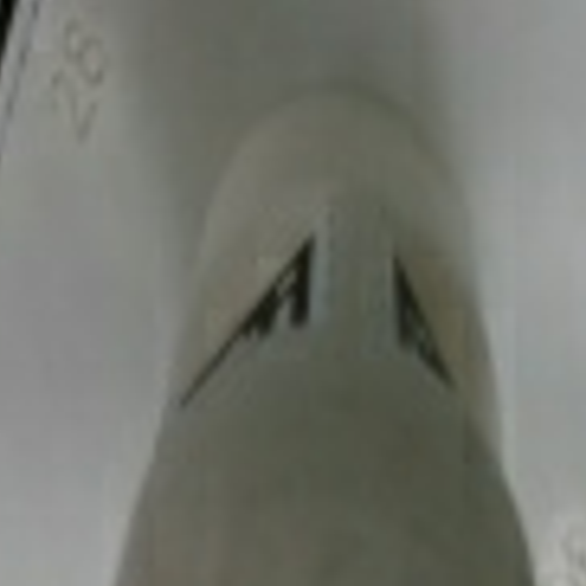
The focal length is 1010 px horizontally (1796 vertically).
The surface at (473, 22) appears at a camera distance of 142 mm.
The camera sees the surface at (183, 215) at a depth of 151 mm.
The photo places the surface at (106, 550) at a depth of 162 mm.
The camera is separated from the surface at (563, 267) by 148 mm.
